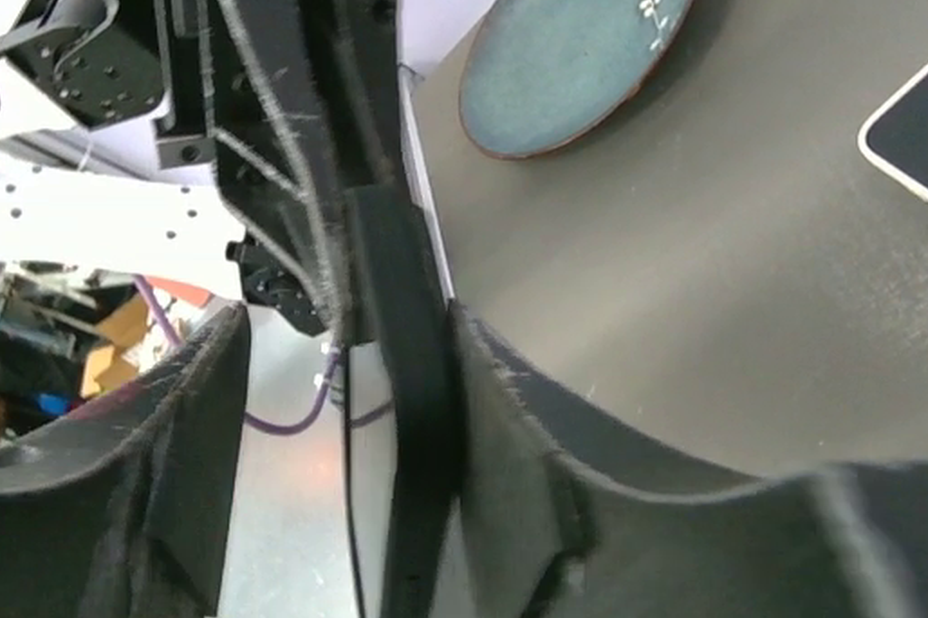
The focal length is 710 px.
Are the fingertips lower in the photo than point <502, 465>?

no

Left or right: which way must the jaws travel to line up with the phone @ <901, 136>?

right

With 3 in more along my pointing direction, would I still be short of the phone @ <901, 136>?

yes

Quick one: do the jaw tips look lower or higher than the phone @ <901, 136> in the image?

lower

